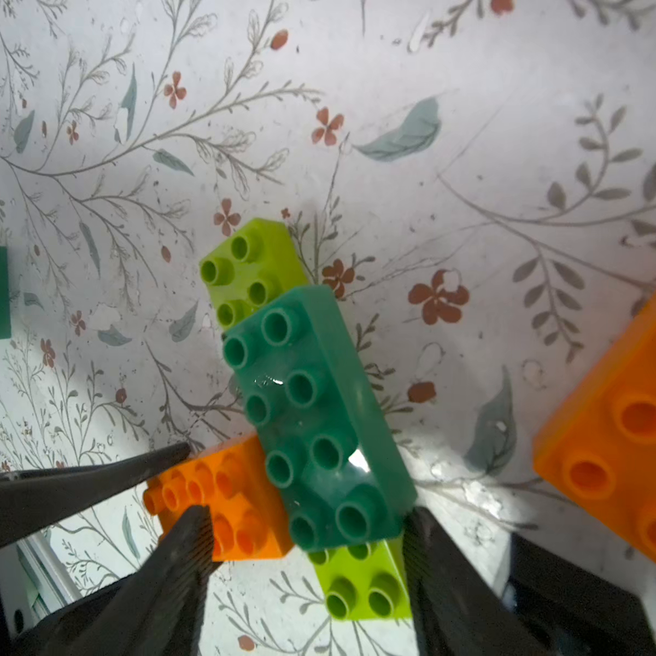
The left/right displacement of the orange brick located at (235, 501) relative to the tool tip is 0.9 inches left.
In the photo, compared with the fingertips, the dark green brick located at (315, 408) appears higher.
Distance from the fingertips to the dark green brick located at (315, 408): 1.1 inches.
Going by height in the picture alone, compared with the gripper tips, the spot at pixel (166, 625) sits lower.
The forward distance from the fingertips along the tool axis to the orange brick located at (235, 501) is 0.7 inches.
